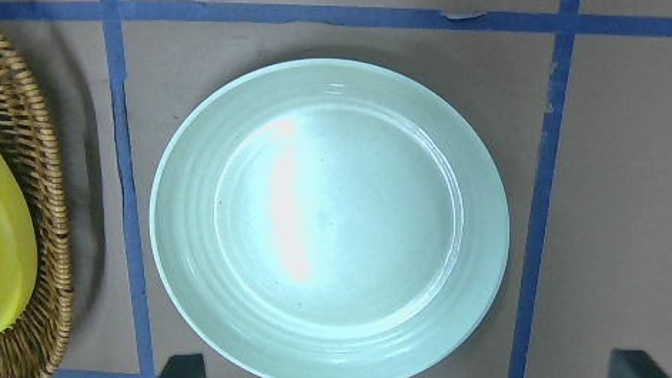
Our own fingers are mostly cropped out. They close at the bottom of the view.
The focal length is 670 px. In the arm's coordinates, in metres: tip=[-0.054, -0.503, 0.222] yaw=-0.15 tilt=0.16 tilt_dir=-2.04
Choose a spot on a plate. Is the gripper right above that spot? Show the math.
Plate: pixel (330, 224)
Spot straight below the gripper: (407, 139)
Gap right in the picture ≈ -0.044 m
Gap up in the picture ≈ -0.051 m
Picture right, in the arm's axes = (cos(yaw), sin(yaw)) = (cos(-0.15), sin(-0.15)) = (0.989, -0.149)
Picture up, in the arm's axes = (-sin(yaw), cos(yaw)) = (0.149, 0.989)
Move = gap right * picture right + gap up * picture up = -0.044 * (0.989, -0.149) + (-0.051) * (0.149, 0.989) = (-0.051, -0.044) m
Goal = tip + move = (-0.054, -0.503) + (-0.051, -0.044) = (-0.105, -0.547) m
Length of the move = sqrt((-0.051)^2 + (-0.044)^2) = 0.067 m
Lined up (within 0.02 m)? 0.067 >= 0.02, so no
